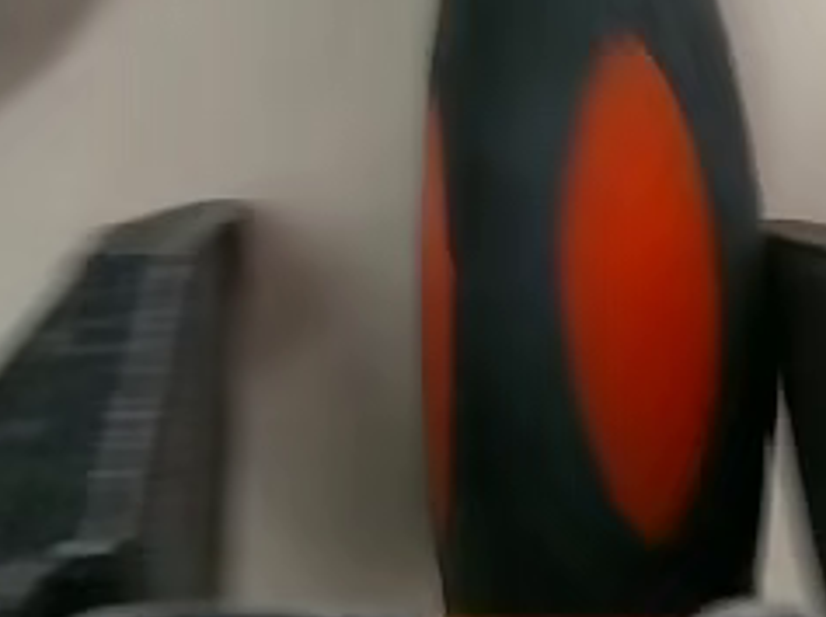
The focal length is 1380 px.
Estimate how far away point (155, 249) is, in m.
0.092
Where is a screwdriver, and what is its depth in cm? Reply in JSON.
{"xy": [597, 346], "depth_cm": 9.2}
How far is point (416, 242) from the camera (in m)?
0.105
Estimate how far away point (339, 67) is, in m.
0.108
